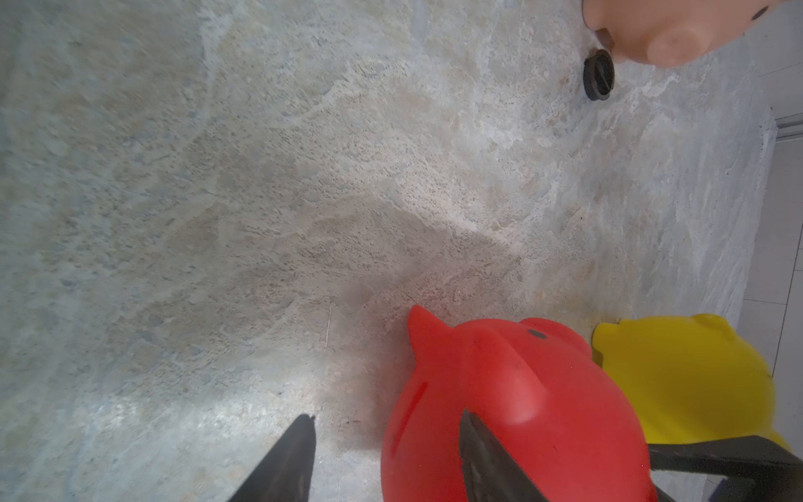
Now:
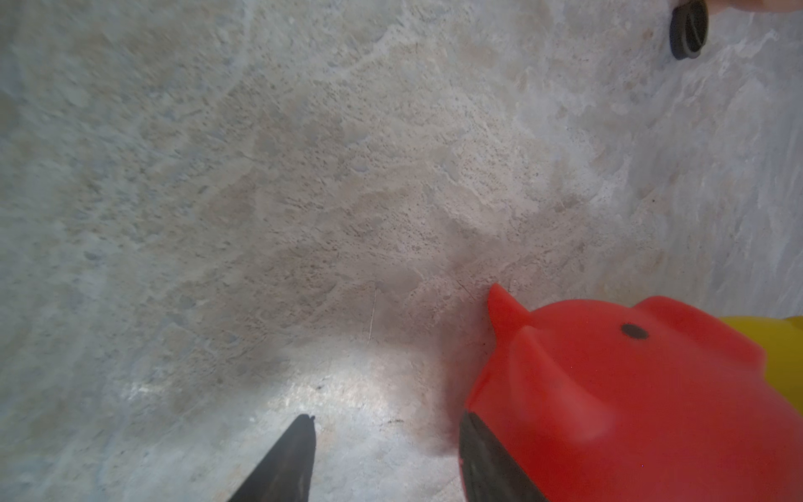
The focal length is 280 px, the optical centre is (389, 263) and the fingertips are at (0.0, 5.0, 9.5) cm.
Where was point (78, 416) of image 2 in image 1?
[51, 427]
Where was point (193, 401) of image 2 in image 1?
[160, 410]
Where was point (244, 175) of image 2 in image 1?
[207, 208]
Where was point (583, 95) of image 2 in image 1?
[510, 132]
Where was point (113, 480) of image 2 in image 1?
[83, 486]
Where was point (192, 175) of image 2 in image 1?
[160, 210]
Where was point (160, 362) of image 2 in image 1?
[129, 375]
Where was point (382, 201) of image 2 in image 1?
[333, 226]
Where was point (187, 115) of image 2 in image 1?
[156, 160]
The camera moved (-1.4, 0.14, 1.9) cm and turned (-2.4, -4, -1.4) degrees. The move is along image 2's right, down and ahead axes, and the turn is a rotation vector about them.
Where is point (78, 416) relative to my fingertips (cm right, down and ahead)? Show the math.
Same point in image 1: (51, 427)
Lens distortion: small
Without the rotation = (51, 427) rotated by (2.4, 4, 1.4) degrees = (98, 393)
Disparity in y = 393 − 416 = -23 px
Pixels from centre = 393 − 263 = 130 px
Depth = (focal length × move down − pixels from centre × move ahead) / disparity = (280 × 0.14 − 130 × 1.9) / (-23) = (39.2 − 247) / (-23) = -207.8 / (-23) = 9.0 cm
Right of the camera ≈ -10.1 cm
Down from the camera ≈ 4.6 cm
Offset = (right, down, depth) − fingertips = (-10.1, 4.6, 9.0) − (0.0, 5.0, 9.5) = (-10.1, -0.4, -0.5) cm
Between the fingers? no
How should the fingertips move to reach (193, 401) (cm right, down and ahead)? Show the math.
Same point in image 1: (160, 410)
Lens distortion: small
Without the rotation = (160, 410) rotated by (2.4, 4, 1.4) degrees = (192, 383)
Disparity in y = 383 − 401 = -18 px
Pixels from centre = 383 − 263 = 120 px
Depth = (focal length × move down − pixels from centre × move ahead) / disparity = (280 × 0.14 − 120 × 1.9) / (-18) = (39.2 − 228) / (-18) = -188.8 / (-18) = 10.5 cm
Right of the camera ≈ -7.3 cm
Down from the camera ≈ 4.8 cm
Offset = (right, down, depth) − fingertips = (-7.3, 4.8, 10.5) − (0.0, 5.0, 9.5) = (-7.3, -0.2, 1.0) cm
Between the fingers? no
